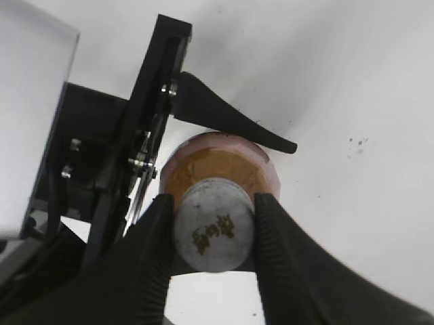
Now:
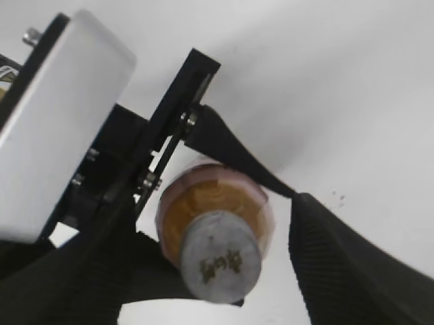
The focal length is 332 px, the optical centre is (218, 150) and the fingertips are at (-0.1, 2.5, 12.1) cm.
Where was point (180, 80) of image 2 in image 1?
[153, 49]
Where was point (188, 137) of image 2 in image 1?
[172, 109]
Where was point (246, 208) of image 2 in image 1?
[242, 170]
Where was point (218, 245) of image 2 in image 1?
[207, 213]
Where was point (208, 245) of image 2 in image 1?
[196, 215]
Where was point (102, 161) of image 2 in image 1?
[85, 149]
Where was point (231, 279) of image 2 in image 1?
[226, 245]
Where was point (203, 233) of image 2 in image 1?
[190, 204]
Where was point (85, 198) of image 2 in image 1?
[79, 189]
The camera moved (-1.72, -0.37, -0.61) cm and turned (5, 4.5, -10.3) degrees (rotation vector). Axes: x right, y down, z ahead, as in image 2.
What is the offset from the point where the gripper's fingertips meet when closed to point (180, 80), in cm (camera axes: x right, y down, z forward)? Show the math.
In image 1: (153, 49)
Lens distortion: small
Without the rotation = (153, 49) rotated by (-5, -4.5, 10.3) degrees = (144, 66)
Parallax in x = 144 - 180 = -36 px
Pixels from centre = 144 - 218 = -74 px
Depth = (focal length * move right - pixels from centre * move ahead) / parallax = (332 * (-1.72) - (-74) * (-0.61)) / (-36) = (-571.04 - 45.14) / (-36) = -616.18 / (-36) = 17.1 cm
Right of the camera = (x - centre x) * depth / focal length = (180 - 218) * 17.1 / 332 = -2.0 cm
Down from the camera = (y - centre y) * depth / focal length = (80 - 150) * 17.1 / 332 = -3.6 cm
Offset = (right, down, depth) - fingertips = (-2.0, -3.6, 17.1) - (-0.1, 2.5, 12.1) = (-1.9, -6.1, 5.0) cm
Is that point where the fingertips would close? no
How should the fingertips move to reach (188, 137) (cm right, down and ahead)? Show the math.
In image 1: (172, 109)
Lens distortion: small
Without the rotation = (172, 109) rotated by (-5, -4.5, 10.3) degrees = (151, 128)
Parallax in x = 151 - 188 = -37 px
Pixels from centre = 151 - 218 = -67 px
Depth = (focal length * move right - pixels from centre * move ahead) / parallax = (332 * (-1.72) - (-67) * (-0.61)) / (-37) = (-571.04 - 40.87) / (-37) = -611.91 / (-37) = 16.5 cm
Right of the camera = (x - centre x) * depth / focal length = (188 - 218) * 16.5 / 332 = -1.5 cm
Down from the camera = (y - centre y) * depth / focal length = (137 - 150) * 16.5 / 332 = -0.6 cm
Offset = (right, down, depth) - fingertips = (-1.5, -0.6, 16.5) - (-0.1, 2.5, 12.1) = (-1.4, -3.1, 4.4) cm
Is that point where the fingertips would close? no
